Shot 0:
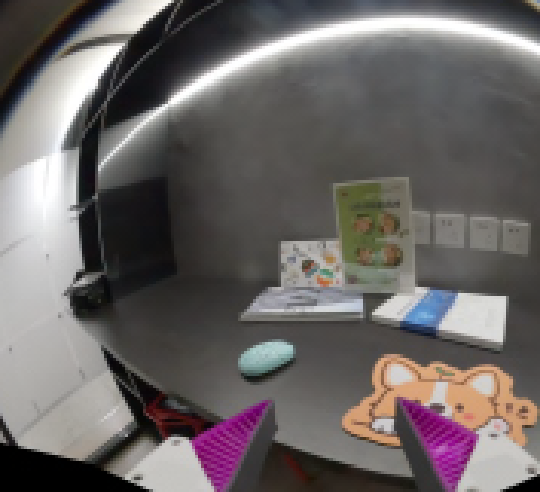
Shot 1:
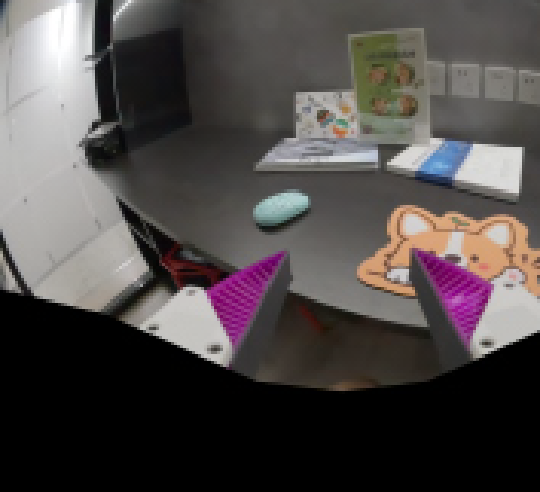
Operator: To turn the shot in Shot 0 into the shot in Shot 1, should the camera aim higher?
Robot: no
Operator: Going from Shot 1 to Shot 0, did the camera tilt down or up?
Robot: up
